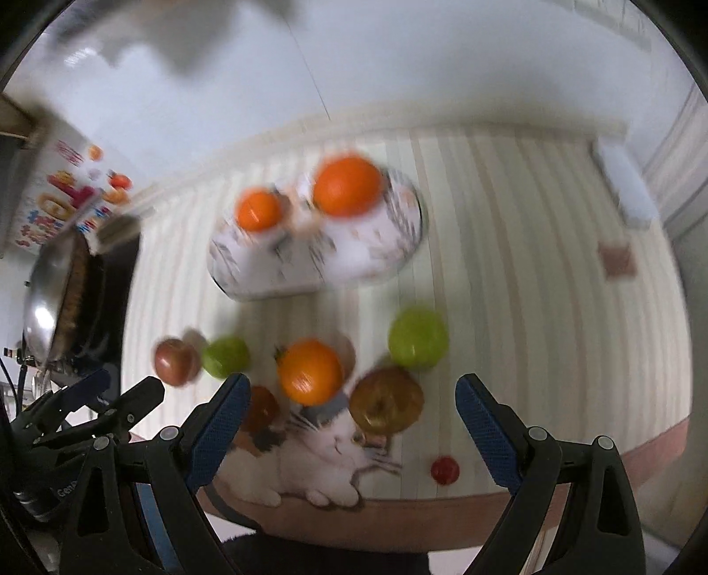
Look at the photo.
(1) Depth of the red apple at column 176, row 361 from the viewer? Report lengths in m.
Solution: It's roughly 0.283 m from the lens.
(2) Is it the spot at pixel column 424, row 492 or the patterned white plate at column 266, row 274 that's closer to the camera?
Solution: the spot at pixel column 424, row 492
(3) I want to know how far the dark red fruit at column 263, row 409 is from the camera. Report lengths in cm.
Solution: 25.4 cm from the camera.
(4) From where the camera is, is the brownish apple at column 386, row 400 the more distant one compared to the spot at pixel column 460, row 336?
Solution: Nope
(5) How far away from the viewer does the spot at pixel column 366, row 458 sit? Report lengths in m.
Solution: It's 0.250 m away.
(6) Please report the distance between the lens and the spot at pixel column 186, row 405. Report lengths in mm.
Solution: 318 mm from the camera.
